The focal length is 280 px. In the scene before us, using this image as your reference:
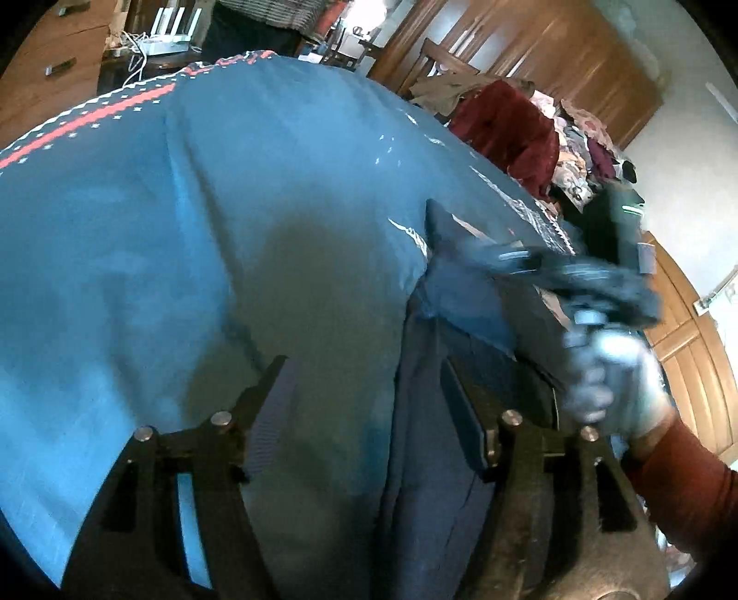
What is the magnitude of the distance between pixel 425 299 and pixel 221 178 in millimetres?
179

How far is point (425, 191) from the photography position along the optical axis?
0.358m

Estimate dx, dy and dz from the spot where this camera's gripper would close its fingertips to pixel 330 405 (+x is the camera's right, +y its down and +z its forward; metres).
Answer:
(-0.017, 0.019, 0.013)

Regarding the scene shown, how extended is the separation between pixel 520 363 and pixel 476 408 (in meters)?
0.218

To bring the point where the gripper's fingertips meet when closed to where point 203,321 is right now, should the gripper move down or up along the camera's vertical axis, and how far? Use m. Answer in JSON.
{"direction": "up", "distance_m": 0.025}

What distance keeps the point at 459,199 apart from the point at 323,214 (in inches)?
11.74

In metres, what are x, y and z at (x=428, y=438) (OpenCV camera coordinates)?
(0.039, 0.082, 0.155)

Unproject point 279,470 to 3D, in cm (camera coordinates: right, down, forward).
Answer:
(-3.9, 7.8, 11.2)

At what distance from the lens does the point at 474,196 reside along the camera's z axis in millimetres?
492

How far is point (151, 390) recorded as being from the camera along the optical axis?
0.318ft

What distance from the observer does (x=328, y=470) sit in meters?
0.124

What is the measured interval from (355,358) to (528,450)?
11.9 cm

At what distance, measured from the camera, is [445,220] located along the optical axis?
0.334m

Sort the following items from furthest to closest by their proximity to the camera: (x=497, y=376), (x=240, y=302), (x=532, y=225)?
(x=532, y=225)
(x=497, y=376)
(x=240, y=302)

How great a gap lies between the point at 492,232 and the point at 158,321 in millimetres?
456

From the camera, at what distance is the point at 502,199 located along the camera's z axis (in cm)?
66.9

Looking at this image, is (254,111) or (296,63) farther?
(296,63)

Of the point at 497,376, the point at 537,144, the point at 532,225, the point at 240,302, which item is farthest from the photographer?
the point at 537,144

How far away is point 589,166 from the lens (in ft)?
4.144

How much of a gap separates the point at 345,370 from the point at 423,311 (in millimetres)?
86

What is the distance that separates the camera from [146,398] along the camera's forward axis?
3.69 inches

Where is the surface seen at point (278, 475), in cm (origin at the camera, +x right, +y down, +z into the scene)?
(-3.9, 8.0, 11.1)

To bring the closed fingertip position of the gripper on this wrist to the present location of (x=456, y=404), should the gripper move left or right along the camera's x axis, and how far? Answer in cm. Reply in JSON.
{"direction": "right", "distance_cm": 3.3}

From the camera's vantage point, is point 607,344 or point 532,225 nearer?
point 607,344

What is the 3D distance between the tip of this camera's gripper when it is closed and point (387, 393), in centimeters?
4.4

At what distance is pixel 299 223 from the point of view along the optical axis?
0.630 ft

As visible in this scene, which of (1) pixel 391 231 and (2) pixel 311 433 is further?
(1) pixel 391 231
